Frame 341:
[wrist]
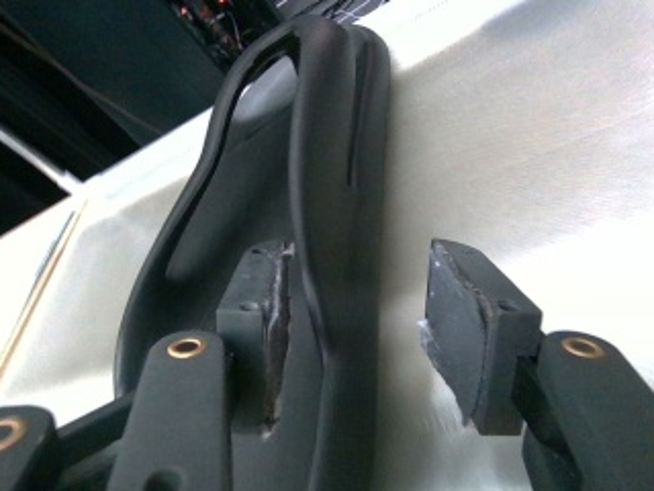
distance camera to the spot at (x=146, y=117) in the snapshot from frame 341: 149.3 centimetres.
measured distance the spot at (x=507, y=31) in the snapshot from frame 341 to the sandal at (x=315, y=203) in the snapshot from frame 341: 13.8 centimetres.
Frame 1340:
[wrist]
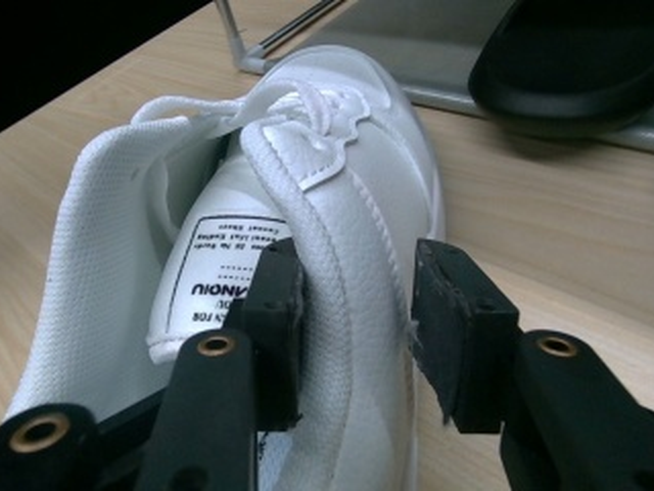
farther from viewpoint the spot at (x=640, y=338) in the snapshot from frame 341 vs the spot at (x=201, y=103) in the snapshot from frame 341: The spot at (x=201, y=103) in the snapshot from frame 341.
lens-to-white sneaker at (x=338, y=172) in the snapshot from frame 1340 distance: 11.4 centimetres.
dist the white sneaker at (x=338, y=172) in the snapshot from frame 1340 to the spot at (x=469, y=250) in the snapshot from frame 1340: 10.6 centimetres.
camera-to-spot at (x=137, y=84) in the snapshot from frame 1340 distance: 40.5 centimetres.
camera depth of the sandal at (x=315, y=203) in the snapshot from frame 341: 13.2 centimetres.
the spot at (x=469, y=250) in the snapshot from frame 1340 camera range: 19.8 centimetres.
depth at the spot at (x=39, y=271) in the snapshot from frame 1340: 25.6 centimetres.
